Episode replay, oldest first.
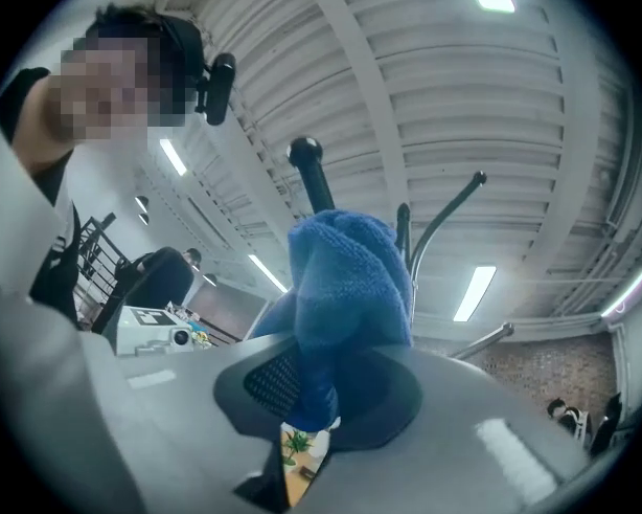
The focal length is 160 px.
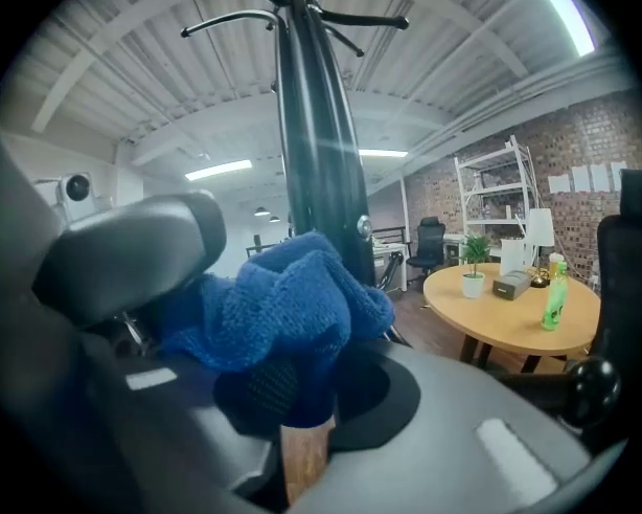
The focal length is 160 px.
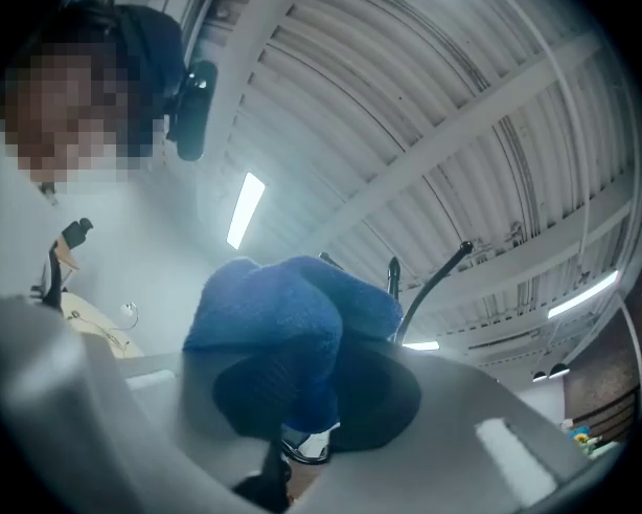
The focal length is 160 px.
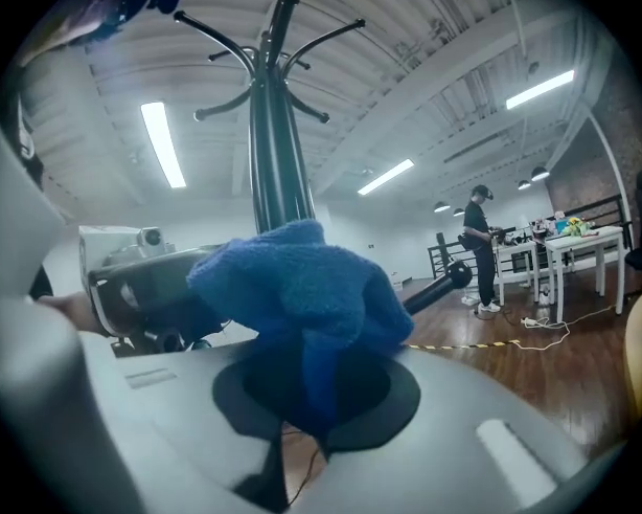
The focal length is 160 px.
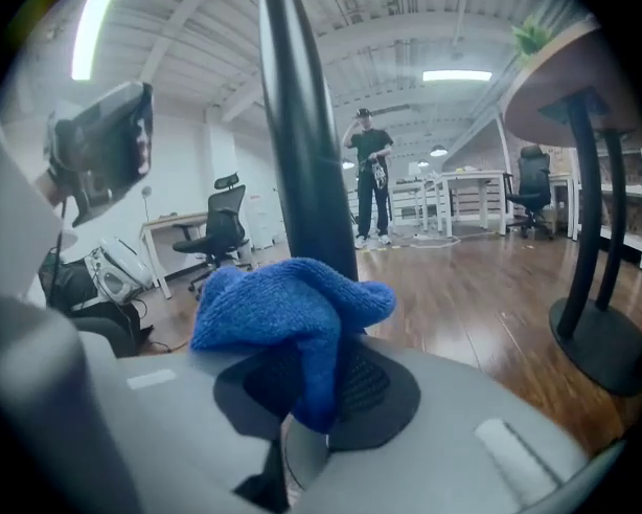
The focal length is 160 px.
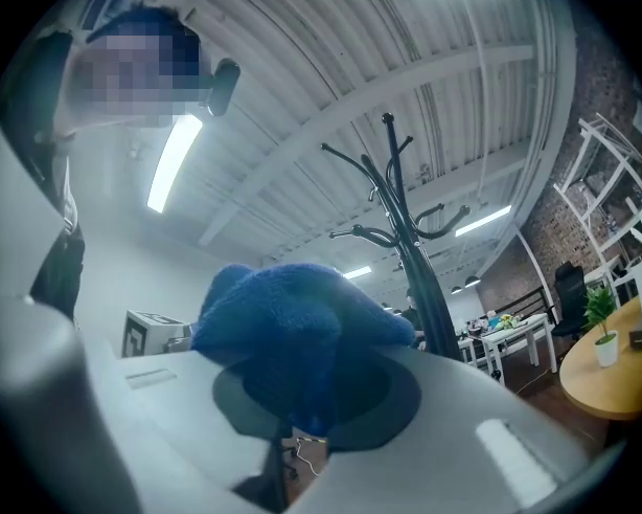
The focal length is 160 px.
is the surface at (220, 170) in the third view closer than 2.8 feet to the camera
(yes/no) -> No.
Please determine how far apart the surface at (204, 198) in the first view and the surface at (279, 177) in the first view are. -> They're about 7.5 feet apart.
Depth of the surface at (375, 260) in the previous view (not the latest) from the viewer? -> Roughly 4.7 feet.
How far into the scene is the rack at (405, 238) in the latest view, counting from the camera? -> It's 1.0 feet away.
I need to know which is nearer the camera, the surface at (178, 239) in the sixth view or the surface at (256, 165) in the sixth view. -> The surface at (256, 165) in the sixth view is nearer.
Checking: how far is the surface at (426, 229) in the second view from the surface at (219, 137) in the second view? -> About 13.1 feet, straight-line.
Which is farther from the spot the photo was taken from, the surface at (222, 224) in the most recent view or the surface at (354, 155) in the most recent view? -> The surface at (222, 224) in the most recent view is farther.
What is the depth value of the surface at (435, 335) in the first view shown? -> About 7.5 feet from the camera.
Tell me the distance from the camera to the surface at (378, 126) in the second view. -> I'd say 7.7 feet.
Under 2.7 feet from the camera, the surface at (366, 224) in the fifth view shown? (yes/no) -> No.
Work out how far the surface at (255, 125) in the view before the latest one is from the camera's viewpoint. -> 9.9 feet.
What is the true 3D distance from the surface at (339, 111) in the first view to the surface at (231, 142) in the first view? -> About 4.1 feet.
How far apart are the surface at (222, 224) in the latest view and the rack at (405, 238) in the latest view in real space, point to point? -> I get 7.7 feet.
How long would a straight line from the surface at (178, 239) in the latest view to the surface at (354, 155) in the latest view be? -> They're about 9.3 feet apart.
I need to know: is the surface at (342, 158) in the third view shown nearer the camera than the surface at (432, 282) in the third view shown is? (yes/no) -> No.
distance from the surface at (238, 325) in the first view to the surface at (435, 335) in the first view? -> Estimated: 16.3 feet.
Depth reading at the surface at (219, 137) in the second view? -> Roughly 6.7 feet from the viewpoint.
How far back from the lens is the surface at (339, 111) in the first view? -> 3.5 feet.
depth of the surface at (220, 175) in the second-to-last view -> I'd say 7.9 feet.
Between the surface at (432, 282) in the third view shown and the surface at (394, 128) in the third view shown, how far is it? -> About 4.5 feet, straight-line.
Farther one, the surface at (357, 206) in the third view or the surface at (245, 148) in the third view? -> The surface at (245, 148) in the third view sits farther back.
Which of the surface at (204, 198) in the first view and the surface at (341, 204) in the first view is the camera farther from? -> The surface at (204, 198) in the first view sits farther back.
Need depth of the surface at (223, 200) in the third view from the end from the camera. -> That's 8.3 feet.
